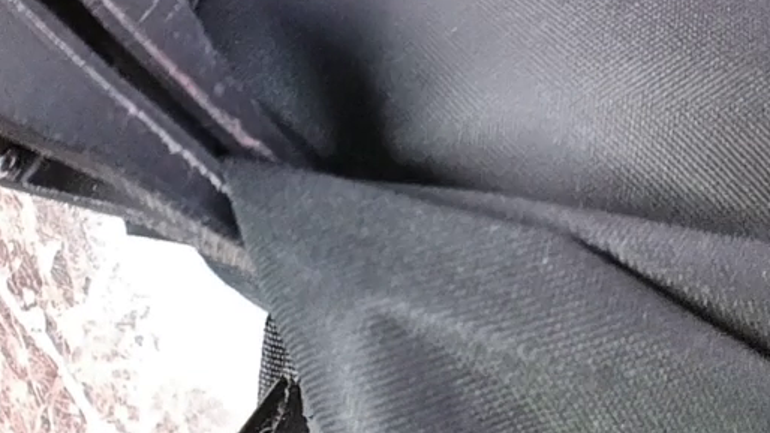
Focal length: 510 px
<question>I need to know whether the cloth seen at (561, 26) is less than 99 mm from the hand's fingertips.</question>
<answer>yep</answer>
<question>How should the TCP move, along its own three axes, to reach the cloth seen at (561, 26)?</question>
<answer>right: 26 mm, up: 72 mm, forward: 13 mm</answer>
